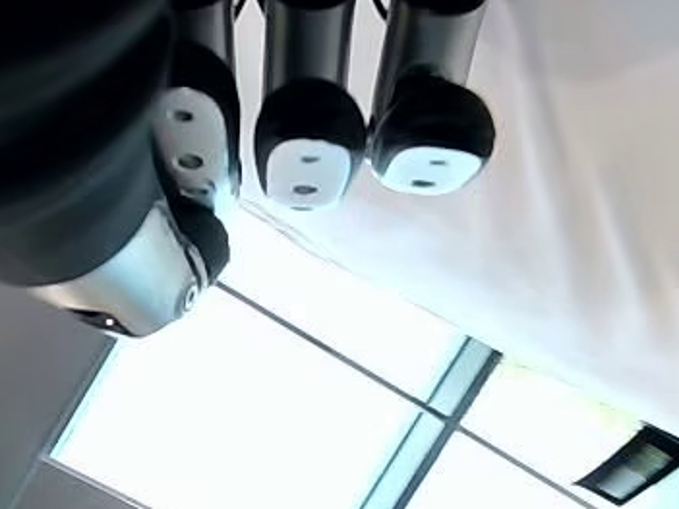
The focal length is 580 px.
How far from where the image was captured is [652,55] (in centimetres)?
15.0

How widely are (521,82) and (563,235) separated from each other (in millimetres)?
58

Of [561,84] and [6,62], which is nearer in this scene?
[6,62]

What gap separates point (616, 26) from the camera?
0.15 m

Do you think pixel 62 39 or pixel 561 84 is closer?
pixel 62 39

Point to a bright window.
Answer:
(440, 473)

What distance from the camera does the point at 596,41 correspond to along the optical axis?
15.4cm

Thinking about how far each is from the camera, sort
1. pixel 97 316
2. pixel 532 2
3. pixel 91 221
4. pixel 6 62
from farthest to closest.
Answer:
pixel 532 2
pixel 97 316
pixel 91 221
pixel 6 62

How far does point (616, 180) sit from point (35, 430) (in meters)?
1.97

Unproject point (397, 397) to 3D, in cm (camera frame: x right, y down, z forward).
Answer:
(20.3, 51.4, 211.4)

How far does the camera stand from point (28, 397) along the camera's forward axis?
68.09 inches

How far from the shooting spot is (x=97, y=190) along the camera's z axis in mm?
65

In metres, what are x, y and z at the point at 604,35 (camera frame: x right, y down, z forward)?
(0.063, -0.052, 0.153)

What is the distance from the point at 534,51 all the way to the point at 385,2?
45 mm

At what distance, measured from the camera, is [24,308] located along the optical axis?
1.72 meters

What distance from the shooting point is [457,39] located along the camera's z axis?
4.02 inches

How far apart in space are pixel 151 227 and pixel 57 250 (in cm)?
2.0

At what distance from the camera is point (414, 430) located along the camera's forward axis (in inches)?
83.38
